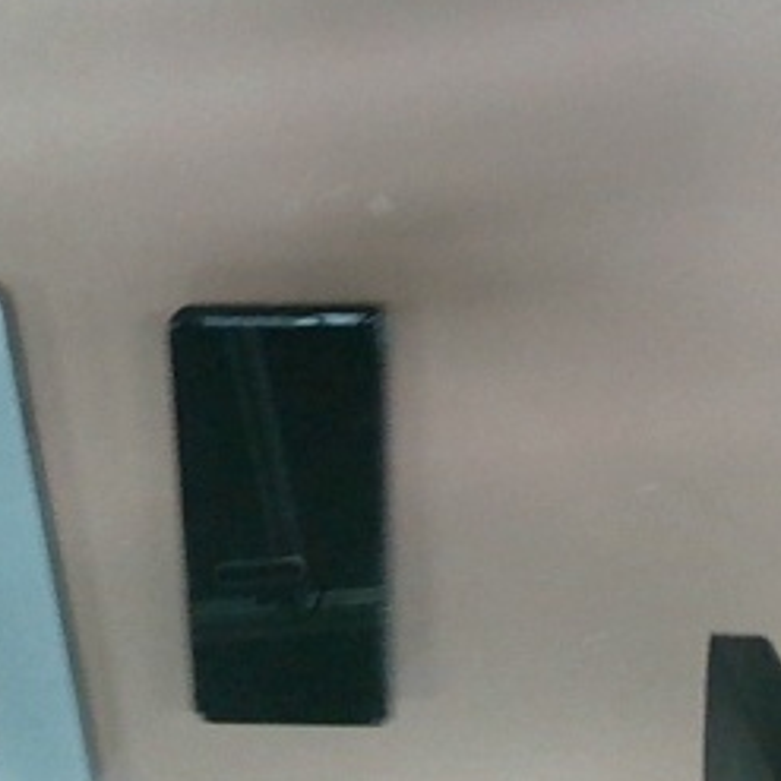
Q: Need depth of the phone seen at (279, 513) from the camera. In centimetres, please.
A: It's about 41.6 centimetres away.
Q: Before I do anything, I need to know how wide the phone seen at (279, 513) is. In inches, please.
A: It's about 2.8 inches across.
